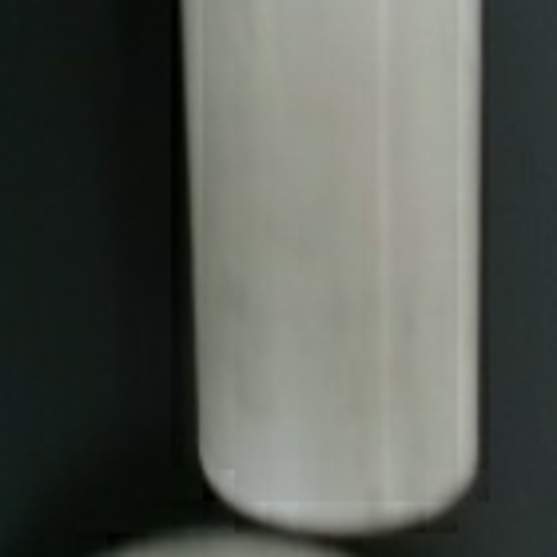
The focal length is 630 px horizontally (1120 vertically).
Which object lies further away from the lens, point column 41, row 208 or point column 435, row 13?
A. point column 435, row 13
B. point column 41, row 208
B
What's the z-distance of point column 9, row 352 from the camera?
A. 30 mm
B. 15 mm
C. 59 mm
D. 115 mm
D
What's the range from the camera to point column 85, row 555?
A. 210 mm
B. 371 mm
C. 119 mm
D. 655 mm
C
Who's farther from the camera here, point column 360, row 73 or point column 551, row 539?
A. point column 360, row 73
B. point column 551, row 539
B
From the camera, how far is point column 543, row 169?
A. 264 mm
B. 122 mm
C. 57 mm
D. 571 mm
B
